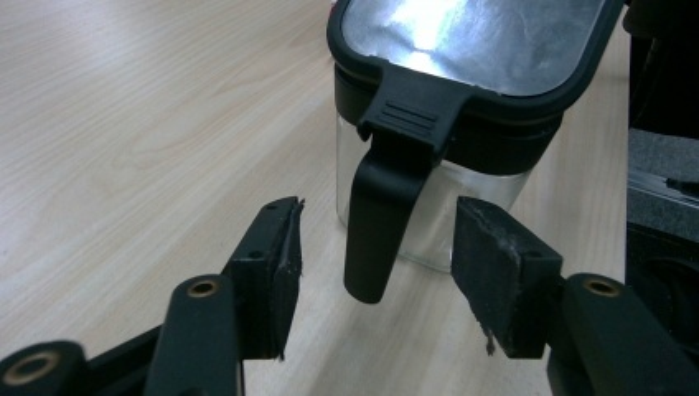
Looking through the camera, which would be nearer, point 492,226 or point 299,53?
point 492,226

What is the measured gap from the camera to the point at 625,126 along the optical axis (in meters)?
0.244

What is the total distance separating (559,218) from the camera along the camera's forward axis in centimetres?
18.8

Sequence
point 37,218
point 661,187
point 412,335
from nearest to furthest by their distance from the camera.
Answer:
point 412,335 → point 37,218 → point 661,187

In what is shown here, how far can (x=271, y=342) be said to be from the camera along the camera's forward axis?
7.3 centimetres

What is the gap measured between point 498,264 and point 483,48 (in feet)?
0.198

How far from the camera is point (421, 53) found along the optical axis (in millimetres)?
103

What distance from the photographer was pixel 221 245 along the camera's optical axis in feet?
0.558

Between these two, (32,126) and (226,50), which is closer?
(32,126)

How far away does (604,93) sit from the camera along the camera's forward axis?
0.272 metres

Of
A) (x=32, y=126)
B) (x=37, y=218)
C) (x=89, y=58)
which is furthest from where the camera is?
(x=89, y=58)

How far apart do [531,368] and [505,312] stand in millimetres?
86

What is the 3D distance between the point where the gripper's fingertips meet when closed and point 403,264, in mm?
61

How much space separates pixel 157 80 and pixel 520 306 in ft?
0.915

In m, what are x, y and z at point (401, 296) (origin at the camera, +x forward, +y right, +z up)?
(0.157, 0.023, -0.043)

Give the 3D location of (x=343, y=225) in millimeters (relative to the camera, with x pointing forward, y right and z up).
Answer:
(180, -3, -13)

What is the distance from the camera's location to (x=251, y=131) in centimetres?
22.6

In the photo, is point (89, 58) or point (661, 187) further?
point (661, 187)

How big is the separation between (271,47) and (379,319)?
245 mm

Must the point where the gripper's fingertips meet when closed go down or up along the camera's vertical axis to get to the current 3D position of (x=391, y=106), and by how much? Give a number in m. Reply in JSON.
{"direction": "up", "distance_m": 0.032}

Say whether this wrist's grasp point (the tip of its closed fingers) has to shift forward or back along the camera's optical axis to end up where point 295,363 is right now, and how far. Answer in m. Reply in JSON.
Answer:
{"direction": "forward", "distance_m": 0.023}

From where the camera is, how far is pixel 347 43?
0.353ft

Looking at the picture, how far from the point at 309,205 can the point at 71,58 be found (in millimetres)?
241

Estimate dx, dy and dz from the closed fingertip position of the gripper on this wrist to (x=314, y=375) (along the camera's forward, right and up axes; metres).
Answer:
(0.021, -0.023, -0.059)

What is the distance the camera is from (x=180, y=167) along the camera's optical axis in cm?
20.3

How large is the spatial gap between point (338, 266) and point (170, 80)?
0.197 metres

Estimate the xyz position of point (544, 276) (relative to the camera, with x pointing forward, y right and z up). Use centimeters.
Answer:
(6.9, 3.8, -1.5)
